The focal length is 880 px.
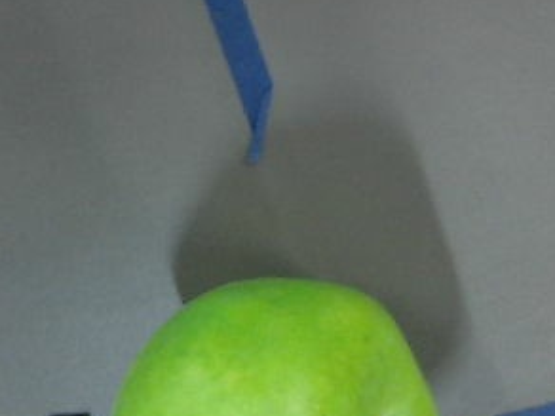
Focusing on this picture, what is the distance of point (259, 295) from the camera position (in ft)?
0.694

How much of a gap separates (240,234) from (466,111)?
7.1cm

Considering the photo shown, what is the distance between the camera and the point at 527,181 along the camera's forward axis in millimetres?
235

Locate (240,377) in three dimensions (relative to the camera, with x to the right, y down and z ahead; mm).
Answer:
(-8, 37, 198)

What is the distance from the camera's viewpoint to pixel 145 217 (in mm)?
251

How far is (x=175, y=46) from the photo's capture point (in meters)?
0.232

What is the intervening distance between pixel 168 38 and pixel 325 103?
4.5cm

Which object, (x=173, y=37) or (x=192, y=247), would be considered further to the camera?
(x=192, y=247)

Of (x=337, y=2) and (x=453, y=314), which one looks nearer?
(x=337, y=2)

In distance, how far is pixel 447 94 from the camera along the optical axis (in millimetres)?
228

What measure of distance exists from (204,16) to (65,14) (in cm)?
3.7

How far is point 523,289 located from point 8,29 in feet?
0.515

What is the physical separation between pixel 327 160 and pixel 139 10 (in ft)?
0.210

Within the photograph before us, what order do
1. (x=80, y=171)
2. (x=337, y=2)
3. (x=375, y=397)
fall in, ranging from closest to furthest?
(x=375, y=397) < (x=337, y=2) < (x=80, y=171)

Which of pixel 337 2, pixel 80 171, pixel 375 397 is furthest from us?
pixel 80 171

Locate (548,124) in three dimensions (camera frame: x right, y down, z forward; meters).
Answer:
(0.071, -0.022, 0.229)

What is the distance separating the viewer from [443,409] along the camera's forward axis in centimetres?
26.2

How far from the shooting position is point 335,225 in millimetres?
245

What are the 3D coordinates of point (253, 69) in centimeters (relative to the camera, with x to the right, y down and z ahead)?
(-0.6, -3.7, 23.2)

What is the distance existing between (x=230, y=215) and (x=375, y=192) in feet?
0.133

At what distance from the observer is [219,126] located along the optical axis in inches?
9.39

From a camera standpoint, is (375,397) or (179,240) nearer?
(375,397)

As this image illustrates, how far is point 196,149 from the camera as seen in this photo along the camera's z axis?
242 mm
